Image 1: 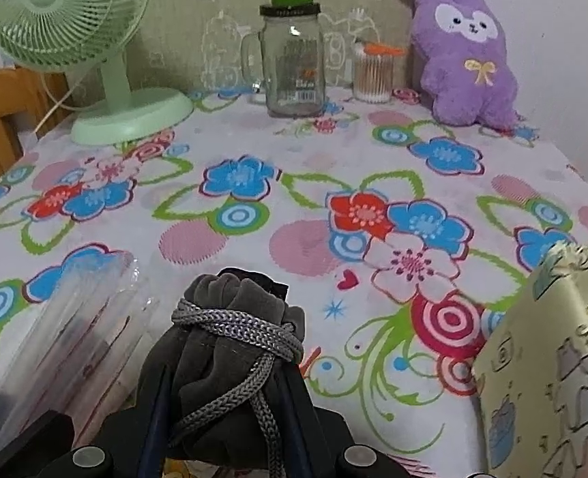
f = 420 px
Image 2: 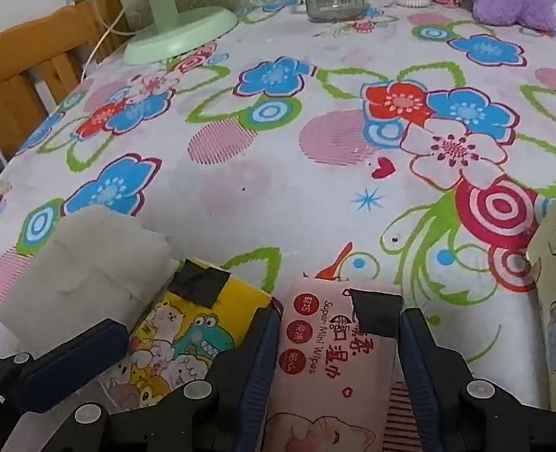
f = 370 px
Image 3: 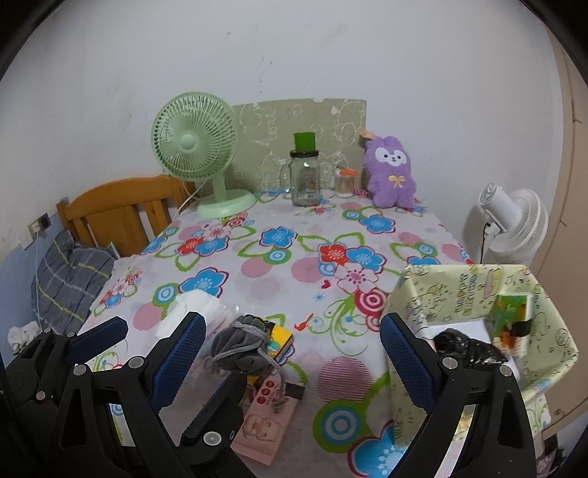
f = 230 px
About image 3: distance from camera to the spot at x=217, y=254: 419 millimetres
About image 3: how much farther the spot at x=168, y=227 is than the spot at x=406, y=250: 161 millimetres
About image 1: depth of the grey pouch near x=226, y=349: 111 millimetres
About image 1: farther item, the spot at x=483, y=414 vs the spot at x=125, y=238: the spot at x=125, y=238
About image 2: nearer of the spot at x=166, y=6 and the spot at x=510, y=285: the spot at x=510, y=285
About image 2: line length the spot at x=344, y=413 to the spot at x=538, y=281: 99 millimetres
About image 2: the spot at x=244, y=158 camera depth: 250 millimetres
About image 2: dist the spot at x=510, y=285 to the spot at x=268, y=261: 119 millimetres
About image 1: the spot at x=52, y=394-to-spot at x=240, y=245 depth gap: 192 millimetres
